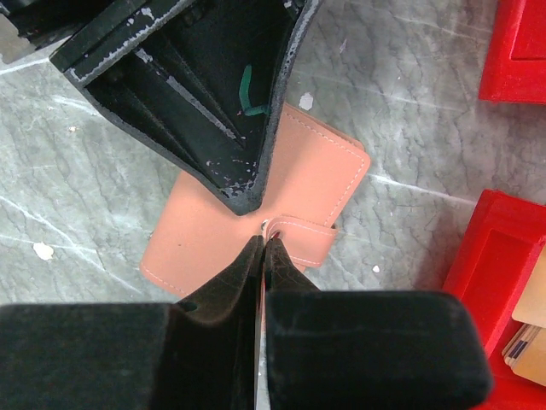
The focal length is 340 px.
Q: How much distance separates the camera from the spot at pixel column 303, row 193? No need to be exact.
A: 155 millimetres
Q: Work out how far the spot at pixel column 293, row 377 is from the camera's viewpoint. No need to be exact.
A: 30 millimetres
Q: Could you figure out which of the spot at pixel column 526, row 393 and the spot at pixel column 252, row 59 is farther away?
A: The spot at pixel column 526, row 393
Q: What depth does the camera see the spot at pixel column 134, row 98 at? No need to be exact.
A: 107 millimetres
